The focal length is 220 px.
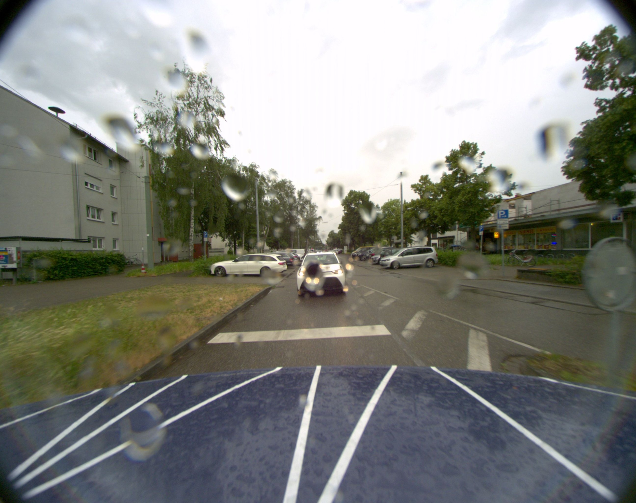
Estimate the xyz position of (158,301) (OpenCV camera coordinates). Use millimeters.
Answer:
(-5570, 1649, 7762)

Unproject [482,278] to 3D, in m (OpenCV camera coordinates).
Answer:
(8.14, 1.22, 11.15)

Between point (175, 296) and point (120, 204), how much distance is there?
72.2 feet

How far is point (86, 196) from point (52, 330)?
21745 millimetres

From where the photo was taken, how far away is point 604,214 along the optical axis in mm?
15624

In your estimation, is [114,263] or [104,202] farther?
[104,202]

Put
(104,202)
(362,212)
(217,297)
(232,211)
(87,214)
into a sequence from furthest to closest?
(362,212) → (232,211) → (104,202) → (87,214) → (217,297)

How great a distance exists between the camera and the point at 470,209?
19751 millimetres

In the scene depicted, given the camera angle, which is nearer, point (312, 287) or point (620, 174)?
point (312, 287)

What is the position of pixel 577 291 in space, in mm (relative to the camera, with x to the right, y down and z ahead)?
(8783, 1282, 7584)

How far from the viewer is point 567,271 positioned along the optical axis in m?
8.09

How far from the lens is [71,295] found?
902 cm

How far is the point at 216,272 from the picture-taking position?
14.2 meters

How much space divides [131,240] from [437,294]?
94.4 feet

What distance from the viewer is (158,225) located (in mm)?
25937

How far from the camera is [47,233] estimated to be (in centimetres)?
1713

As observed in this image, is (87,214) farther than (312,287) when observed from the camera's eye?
Yes

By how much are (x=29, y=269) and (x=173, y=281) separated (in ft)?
21.6

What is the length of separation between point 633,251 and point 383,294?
67.3 feet

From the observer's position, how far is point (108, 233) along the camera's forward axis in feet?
69.5

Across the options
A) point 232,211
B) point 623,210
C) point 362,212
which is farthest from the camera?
point 362,212

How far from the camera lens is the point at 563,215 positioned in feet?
58.4

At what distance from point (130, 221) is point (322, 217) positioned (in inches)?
1699
